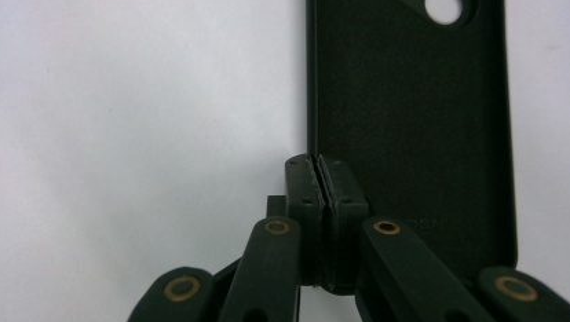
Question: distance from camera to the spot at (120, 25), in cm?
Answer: Around 11.8 centimeters.

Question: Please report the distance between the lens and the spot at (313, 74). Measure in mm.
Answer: Around 97 millimeters.

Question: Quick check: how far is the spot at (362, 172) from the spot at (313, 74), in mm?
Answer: Around 35 millimeters.

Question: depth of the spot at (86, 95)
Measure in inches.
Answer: Around 4.5 inches.

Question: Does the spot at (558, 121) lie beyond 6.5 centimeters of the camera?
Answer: Yes.

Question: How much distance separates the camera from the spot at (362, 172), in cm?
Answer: Around 9.6 centimeters.

